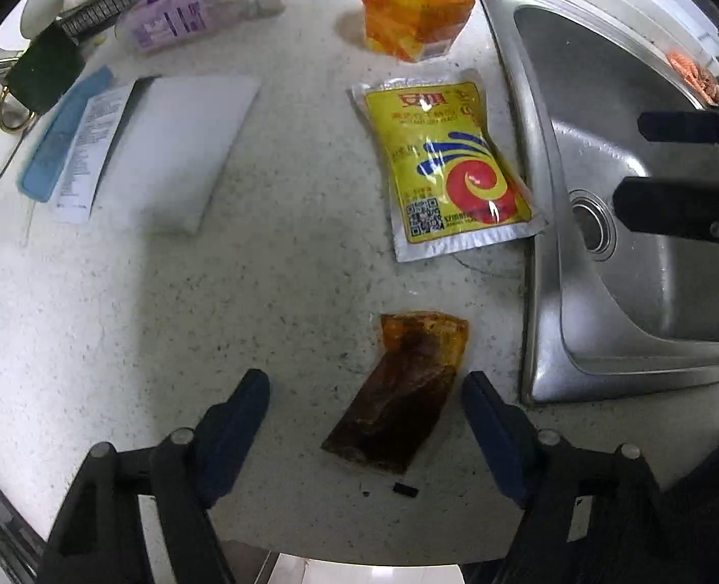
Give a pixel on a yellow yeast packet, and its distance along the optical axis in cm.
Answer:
[445,162], 11.5 cm

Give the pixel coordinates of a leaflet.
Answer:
(86,152)

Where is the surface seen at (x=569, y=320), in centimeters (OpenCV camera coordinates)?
(9.1, 1.3, 11.2)

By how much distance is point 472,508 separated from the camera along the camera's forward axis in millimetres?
101

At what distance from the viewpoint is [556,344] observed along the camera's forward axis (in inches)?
4.20

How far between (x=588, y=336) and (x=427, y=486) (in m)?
0.10

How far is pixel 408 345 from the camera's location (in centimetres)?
11.0

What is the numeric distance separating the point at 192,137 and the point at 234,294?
0.296 ft

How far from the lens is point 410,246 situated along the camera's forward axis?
115 millimetres

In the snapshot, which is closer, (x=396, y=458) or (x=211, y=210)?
(x=396, y=458)

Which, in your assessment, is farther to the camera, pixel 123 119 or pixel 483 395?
pixel 123 119

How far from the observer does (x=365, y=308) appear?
0.380 ft

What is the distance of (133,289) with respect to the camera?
0.12 metres

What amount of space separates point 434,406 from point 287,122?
0.14 meters

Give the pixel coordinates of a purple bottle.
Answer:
(196, 4)

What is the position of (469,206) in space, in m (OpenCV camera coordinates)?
(0.043, -0.033, 0.113)

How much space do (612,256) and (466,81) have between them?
0.12 meters

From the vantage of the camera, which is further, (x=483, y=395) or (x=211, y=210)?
(x=211, y=210)

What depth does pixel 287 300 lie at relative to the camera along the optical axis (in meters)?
0.12

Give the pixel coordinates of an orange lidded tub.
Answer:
[417, 4]

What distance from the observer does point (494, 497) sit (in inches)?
3.98

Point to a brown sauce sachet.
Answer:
(402, 396)
